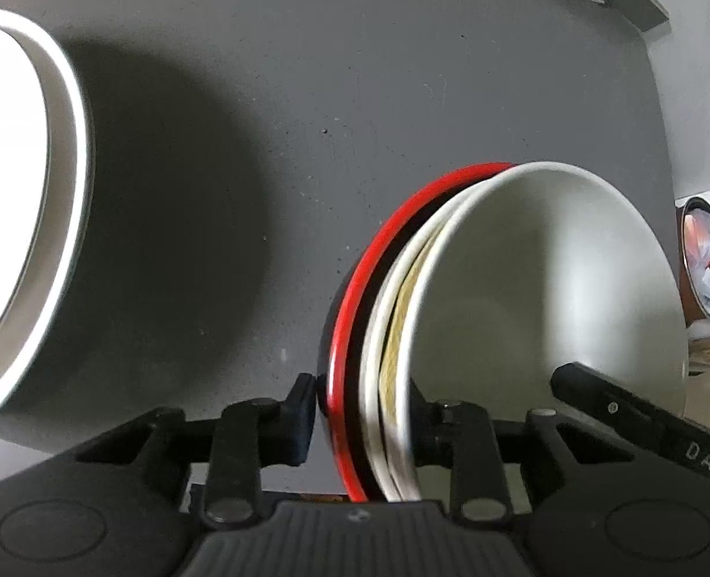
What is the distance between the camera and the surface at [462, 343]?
19 cm.

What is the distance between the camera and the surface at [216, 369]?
19 cm.

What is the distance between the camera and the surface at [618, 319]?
18 cm.

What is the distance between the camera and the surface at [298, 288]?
20 cm.

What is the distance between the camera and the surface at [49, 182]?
12 cm.

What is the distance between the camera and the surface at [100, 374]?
17 cm.

